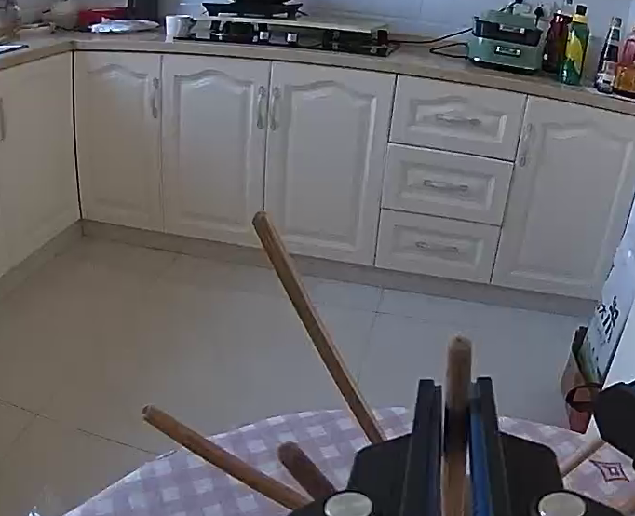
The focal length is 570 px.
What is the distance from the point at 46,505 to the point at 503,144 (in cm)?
158.8

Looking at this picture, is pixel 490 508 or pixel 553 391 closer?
pixel 490 508

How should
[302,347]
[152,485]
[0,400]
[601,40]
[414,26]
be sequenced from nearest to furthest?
[152,485]
[0,400]
[302,347]
[601,40]
[414,26]

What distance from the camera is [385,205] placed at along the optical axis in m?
1.86

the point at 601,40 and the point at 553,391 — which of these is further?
the point at 601,40

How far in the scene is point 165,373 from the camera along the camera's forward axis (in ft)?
5.03

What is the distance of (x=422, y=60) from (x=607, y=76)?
59.4cm

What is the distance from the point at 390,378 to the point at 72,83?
1.53 m

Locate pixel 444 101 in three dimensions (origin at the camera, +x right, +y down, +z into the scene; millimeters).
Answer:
(371, -474, 1657)

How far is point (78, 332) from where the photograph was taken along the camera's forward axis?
165.4 cm

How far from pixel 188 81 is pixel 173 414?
3.494 ft

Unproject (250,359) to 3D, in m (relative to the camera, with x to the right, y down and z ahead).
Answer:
(-0.194, 0.281, 1.608)

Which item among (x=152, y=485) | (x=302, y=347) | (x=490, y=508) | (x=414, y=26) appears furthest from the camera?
(x=414, y=26)

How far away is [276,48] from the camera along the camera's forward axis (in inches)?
67.95

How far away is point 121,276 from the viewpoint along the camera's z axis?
77.43 inches

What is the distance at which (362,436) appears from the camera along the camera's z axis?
1.354 feet

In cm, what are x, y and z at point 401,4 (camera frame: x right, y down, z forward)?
(28.8, -97.5, 204.9)

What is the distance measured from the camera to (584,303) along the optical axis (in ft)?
6.00

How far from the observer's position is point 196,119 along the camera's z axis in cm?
189.1

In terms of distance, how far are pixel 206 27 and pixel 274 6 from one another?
10.04 inches

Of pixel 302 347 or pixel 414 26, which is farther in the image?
pixel 414 26

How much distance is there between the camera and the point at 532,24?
1.62 meters

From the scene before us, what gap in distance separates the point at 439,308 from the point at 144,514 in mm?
1614
